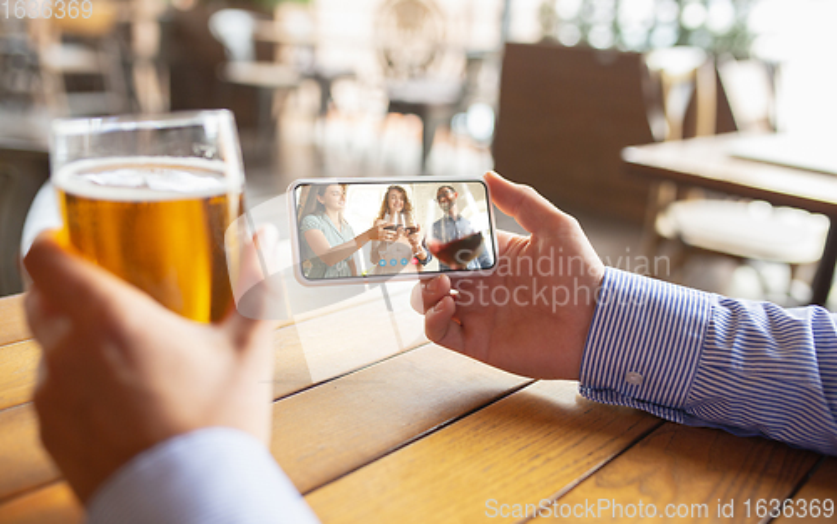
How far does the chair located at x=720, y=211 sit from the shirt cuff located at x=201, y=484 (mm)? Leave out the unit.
1797
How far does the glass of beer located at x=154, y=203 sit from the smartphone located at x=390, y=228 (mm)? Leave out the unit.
224
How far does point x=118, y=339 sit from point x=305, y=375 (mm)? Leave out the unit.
218
